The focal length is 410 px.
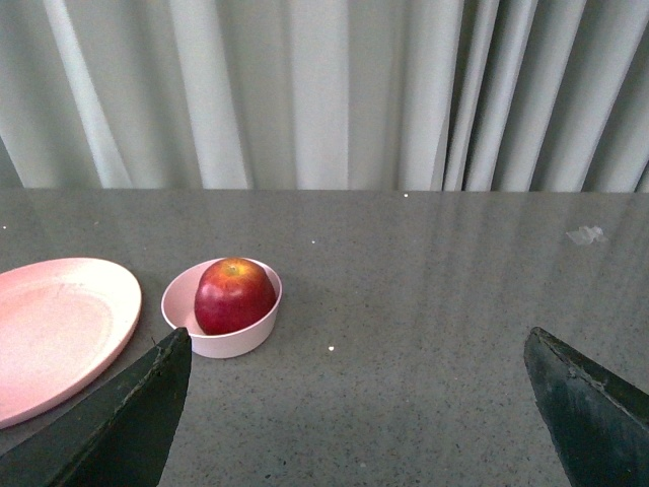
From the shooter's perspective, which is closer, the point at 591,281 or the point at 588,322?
the point at 588,322

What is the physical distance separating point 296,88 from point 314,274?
0.314m

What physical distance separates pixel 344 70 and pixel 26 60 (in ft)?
1.677

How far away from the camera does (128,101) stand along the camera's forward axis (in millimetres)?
654

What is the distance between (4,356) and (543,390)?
0.482 metres

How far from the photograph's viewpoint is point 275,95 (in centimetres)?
65.9

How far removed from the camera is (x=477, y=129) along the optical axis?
652mm

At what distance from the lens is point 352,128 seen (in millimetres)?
654

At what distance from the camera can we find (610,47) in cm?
56.1

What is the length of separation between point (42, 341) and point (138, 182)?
396mm

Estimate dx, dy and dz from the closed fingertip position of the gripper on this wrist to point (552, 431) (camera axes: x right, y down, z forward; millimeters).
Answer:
(43, 19, -11)

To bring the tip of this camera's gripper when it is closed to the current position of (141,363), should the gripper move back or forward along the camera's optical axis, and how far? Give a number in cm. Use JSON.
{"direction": "back", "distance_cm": 1.7}

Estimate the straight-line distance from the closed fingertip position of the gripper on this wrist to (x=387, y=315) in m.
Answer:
0.359

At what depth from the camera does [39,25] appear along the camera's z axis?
60.8cm

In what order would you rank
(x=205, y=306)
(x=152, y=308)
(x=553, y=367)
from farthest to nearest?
1. (x=152, y=308)
2. (x=205, y=306)
3. (x=553, y=367)

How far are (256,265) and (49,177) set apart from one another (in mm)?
588

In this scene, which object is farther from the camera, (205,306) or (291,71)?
(291,71)

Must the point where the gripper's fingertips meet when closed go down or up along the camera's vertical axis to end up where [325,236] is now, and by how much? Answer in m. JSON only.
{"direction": "up", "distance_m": 0.039}

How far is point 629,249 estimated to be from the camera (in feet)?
1.833

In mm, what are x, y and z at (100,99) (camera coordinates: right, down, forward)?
(-354, -235, 632)

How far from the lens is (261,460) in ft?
1.025

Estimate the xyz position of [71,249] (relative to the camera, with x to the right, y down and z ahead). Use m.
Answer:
(-0.360, 0.001, 0.569)

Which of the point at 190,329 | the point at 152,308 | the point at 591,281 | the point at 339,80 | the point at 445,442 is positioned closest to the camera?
the point at 445,442

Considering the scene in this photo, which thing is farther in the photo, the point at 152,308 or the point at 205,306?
the point at 152,308

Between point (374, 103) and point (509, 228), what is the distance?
0.935 ft

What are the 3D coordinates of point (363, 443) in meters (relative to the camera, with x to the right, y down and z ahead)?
(0.031, 0.158, 0.324)

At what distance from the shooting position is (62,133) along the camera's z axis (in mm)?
721
